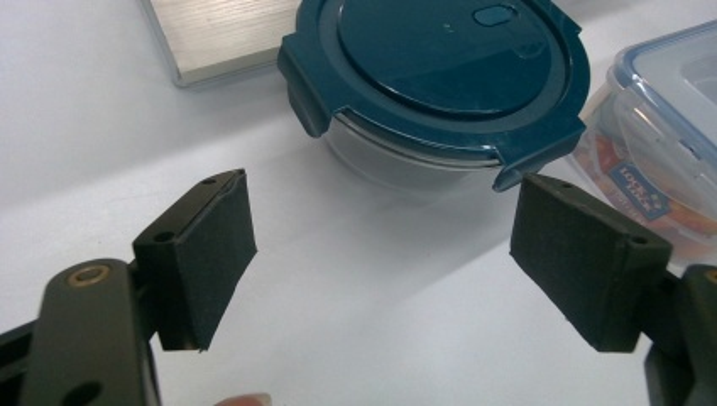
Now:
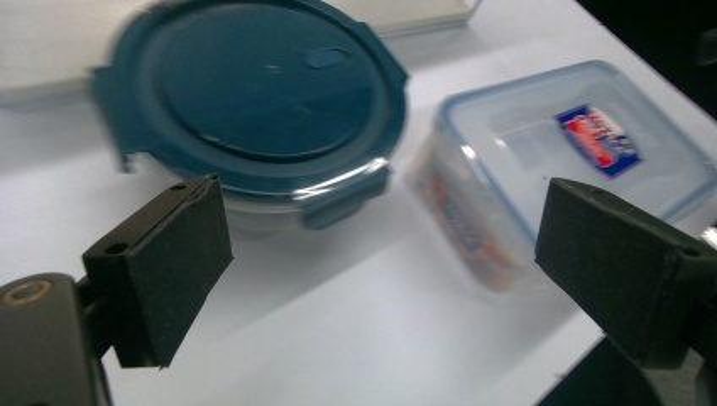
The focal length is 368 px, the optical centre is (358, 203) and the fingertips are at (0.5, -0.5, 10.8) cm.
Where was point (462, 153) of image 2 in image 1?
[653, 106]
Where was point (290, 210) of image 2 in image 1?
[486, 168]
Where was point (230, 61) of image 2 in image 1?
[405, 22]
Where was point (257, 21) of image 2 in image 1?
out of view
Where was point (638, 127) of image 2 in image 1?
out of view
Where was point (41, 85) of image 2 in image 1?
[214, 64]
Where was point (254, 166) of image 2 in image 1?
[446, 123]
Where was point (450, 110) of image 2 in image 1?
[634, 61]
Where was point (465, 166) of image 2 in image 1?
[658, 121]
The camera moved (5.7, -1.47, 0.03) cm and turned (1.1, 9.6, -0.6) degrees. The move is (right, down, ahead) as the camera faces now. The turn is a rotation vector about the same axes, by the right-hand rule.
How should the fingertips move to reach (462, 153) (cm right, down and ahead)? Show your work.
In image 1: (653, 106)
Lens distortion: small
Corrected for the turn = (653, 106) rotated by (-1.1, -9.6, 0.6) degrees = (563, 126)
Disparity in x = 563 - 462 = 101 px
Pixels from centre = 563 - 358 = 205 px
Depth = (focal length * move right - pixels from centre * move ahead) / disparity = (368 * 5.7 - 205 * 0.03) / 101 = (2097.6 - 6.15) / 101 = 2091.45 / 101 = 20.7 cm
Right of the camera = (x - centre x) * depth / focal length = (462 - 358) * 20.7 / 368 = 5.8 cm
Down from the camera = (y - centre y) * depth / focal length = (153 - 203) * 20.7 / 368 = -2.8 cm
From the fingertips = (right, down, depth) - fingertips = (5.8, -2.8, 20.7) - (0.5, -0.5, 10.8) = (5.3, -2.3, 9.9) cm
Between the fingers? no
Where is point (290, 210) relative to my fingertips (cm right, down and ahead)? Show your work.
In image 1: (486, 168)
Lens distortion: small
Corrected for the turn = (486, 168) rotated by (-1.1, -9.6, 0.6) degrees = (420, 177)
Disparity in x = 420 - 290 = 130 px
Pixels from centre = 420 - 358 = 62 px
Depth = (focal length * move right - pixels from centre * move ahead) / disparity = (368 * 5.7 - 62 * 0.03) / 130 = (2097.6 - 1.86) / 130 = 2095.74 / 130 = 16.1 cm
Right of the camera = (x - centre x) * depth / focal length = (290 - 358) * 16.1 / 368 = -3.0 cm
Down from the camera = (y - centre y) * depth / focal length = (210 - 203) * 16.1 / 368 = 0.3 cm
From the fingertips = (right, down, depth) - fingertips = (-3.0, 0.3, 16.1) - (0.5, -0.5, 10.8) = (-3.5, 0.8, 5.3) cm
Between the fingers? no
